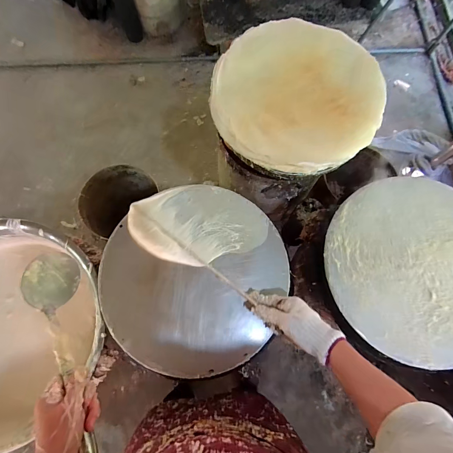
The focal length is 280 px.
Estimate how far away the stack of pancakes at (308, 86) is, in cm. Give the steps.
Edges: (209, 96), (386, 96)
Physical size ≈ 41.6 cm
Size in the image = 386 − 209 = 177 px
Distance from the camera = focal length × physical size ÷ size in the image = 280 × 41.6 ÷ 177 = 65.8 cm
